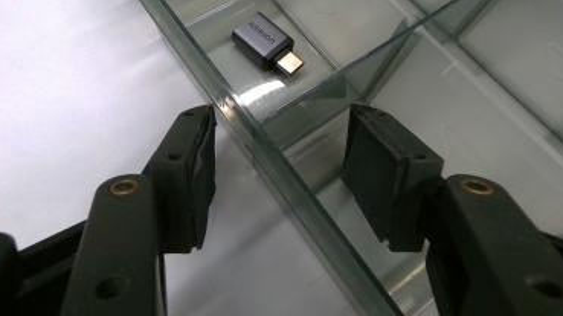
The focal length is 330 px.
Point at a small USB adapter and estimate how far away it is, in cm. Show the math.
Position in the image: (260, 37)
Endpoints: (243, 25), (296, 70)
Size in the image = sqrt((296 - 243)**2 + (70 - 25)**2) = 70 px
Physical size ~ 2.6 cm
Depth = focal length * physical size / size in the image = 330 * 2.6 / 70 = 12.3 cm
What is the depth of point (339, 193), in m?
0.107
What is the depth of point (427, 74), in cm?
8.6
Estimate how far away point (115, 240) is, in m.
0.047
